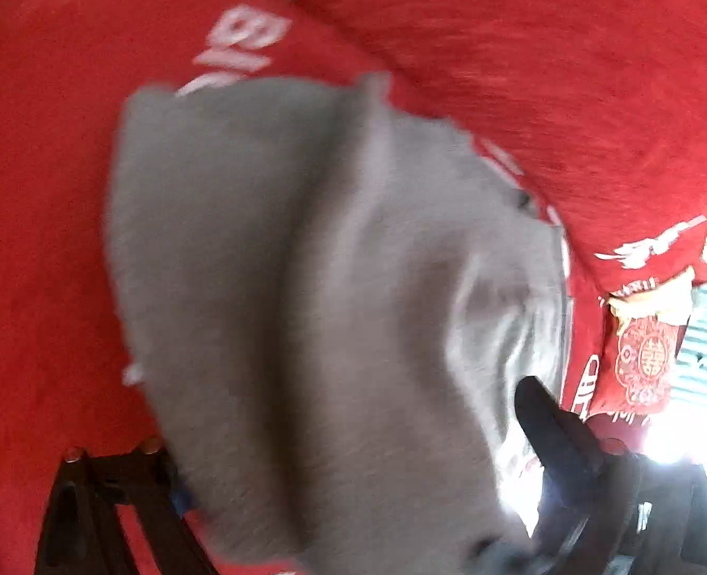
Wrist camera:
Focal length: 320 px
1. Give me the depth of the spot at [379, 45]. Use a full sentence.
The range from the camera to the spot at [379, 45] is 6.1 in.
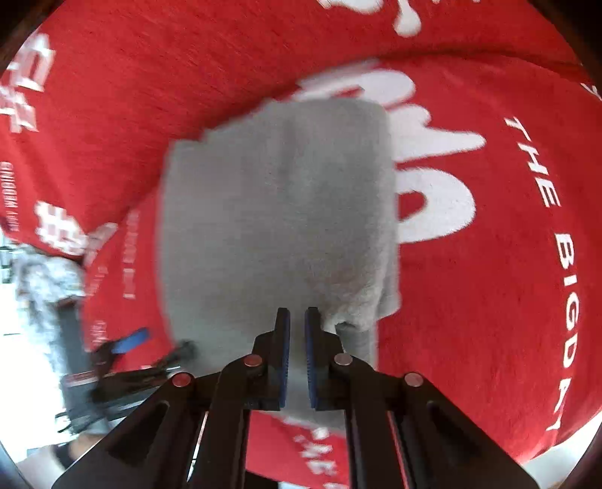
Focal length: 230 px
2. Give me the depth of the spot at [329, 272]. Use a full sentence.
The range from the camera to the spot at [329, 272] is 6.6 in.
